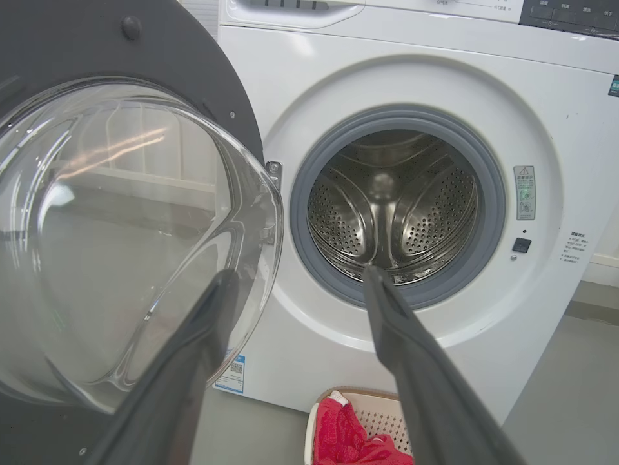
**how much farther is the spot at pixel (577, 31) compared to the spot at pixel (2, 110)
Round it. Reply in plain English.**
The spot at pixel (577, 31) is farther by 21 cm.

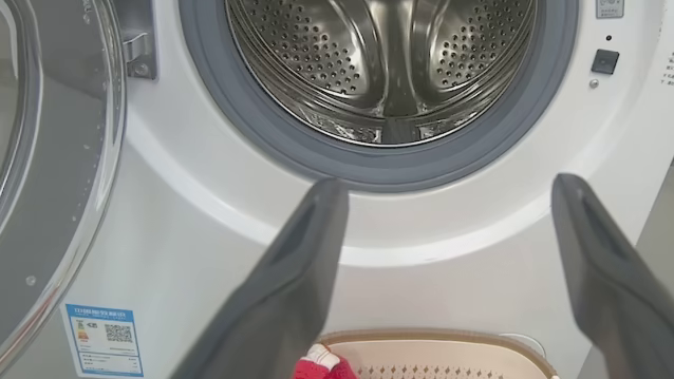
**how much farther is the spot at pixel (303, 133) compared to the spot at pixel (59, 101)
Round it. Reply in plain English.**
The spot at pixel (303, 133) is farther by 16 cm.

